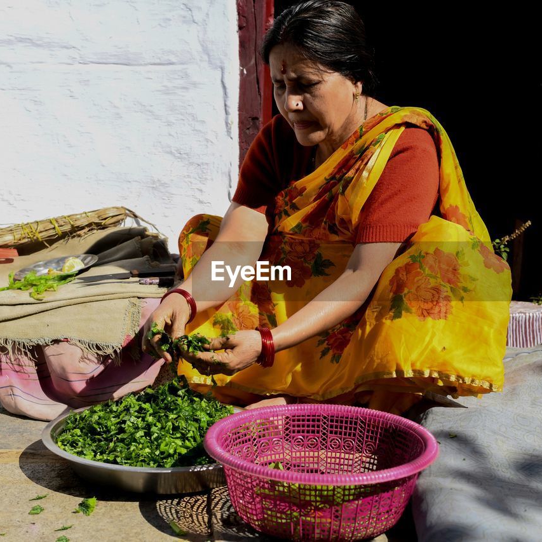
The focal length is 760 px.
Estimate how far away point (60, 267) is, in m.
3.445
